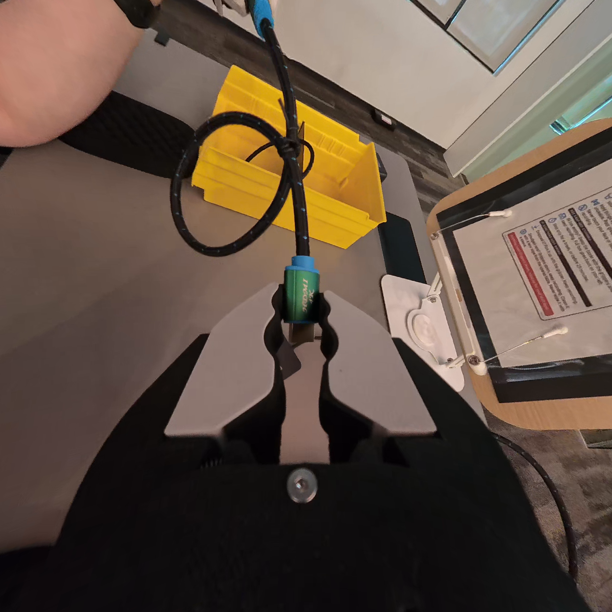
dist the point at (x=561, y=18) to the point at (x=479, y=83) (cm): 60.3
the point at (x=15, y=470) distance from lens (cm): 21.2
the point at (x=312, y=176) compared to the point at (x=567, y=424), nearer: point at (x=567, y=424)
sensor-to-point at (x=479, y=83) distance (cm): 251.7
